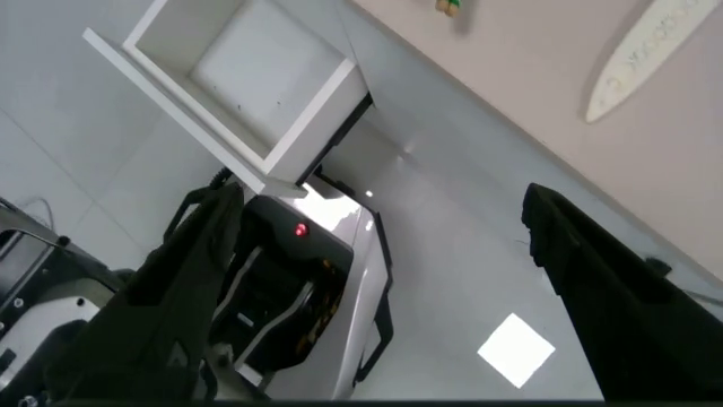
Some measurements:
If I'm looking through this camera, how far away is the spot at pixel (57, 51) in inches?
The distance from the camera to the spot at pixel (57, 51) comes out to 44.9 inches.

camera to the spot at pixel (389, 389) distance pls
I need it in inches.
From where the picture was taken, the spot at pixel (389, 389) is about 37.8 inches away.

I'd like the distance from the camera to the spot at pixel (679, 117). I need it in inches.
From where the picture was taken, the spot at pixel (679, 117) is about 7.7 inches away.

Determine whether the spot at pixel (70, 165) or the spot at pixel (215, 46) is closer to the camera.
Looking at the spot at pixel (70, 165) and the spot at pixel (215, 46), the camera sits closer to the spot at pixel (215, 46).

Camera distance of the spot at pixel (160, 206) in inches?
The spot at pixel (160, 206) appears at a camera distance of 44.2 inches.

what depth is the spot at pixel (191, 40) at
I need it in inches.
The camera sees the spot at pixel (191, 40) at a depth of 24.5 inches.

